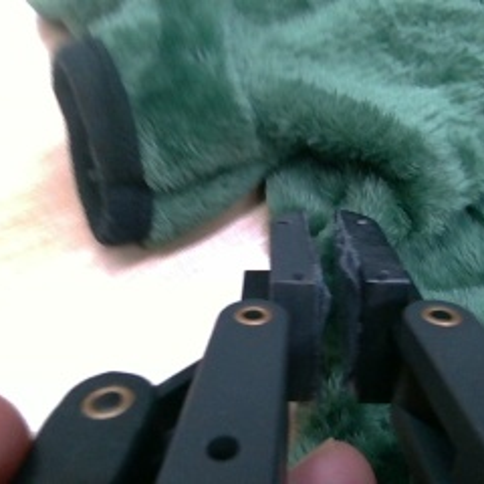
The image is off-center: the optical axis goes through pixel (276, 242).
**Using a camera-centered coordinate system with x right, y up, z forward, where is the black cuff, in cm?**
(-3.8, 1.1, 10.4)

